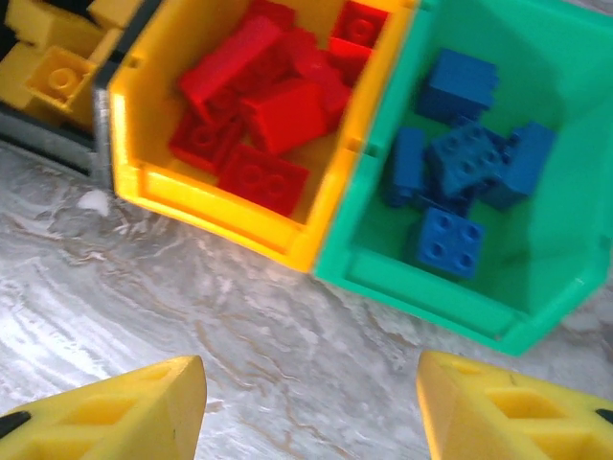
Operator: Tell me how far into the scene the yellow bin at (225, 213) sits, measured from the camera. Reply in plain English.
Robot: The camera sees the yellow bin at (225, 213) at a depth of 20.4 cm.
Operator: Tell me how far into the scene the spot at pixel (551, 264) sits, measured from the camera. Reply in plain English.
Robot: The camera sees the spot at pixel (551, 264) at a depth of 18.9 cm.
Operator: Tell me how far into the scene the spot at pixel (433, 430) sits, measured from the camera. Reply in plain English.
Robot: The camera sees the spot at pixel (433, 430) at a depth of 8.4 cm.
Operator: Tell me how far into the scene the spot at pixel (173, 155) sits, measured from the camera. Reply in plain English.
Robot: The camera sees the spot at pixel (173, 155) at a depth of 23.3 cm.
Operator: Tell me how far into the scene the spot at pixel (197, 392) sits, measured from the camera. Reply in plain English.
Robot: The camera sees the spot at pixel (197, 392) at a depth of 8.9 cm.
